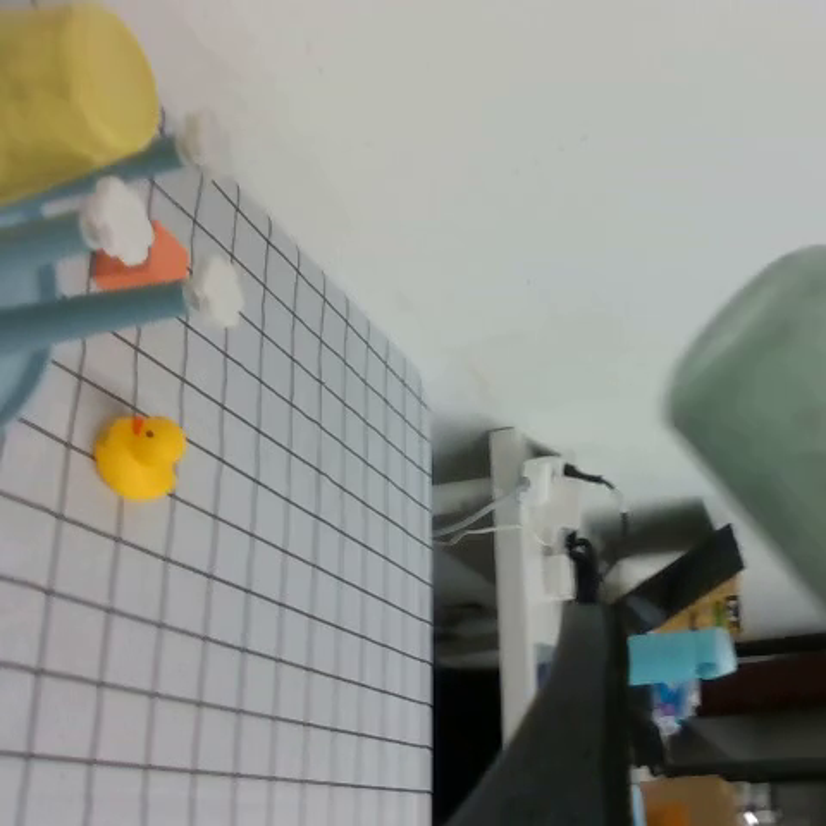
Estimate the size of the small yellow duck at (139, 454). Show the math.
Real span ≈ 4.4 cm
Opposite edges: (139, 417), (139, 499)
Span in the image = 499 - 417 = 82 px
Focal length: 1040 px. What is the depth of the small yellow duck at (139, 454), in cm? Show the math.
Depth = focal length * real span / span in the image = 1040 * 4.4 / 82 = 55.8 cm
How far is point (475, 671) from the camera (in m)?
1.97
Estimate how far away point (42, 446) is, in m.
0.51
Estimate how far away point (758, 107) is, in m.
0.72
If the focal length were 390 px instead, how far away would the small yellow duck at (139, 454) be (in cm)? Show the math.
Depth = focal length * real span / span in the image = 390 * 4.4 / 82 = 20.9 cm
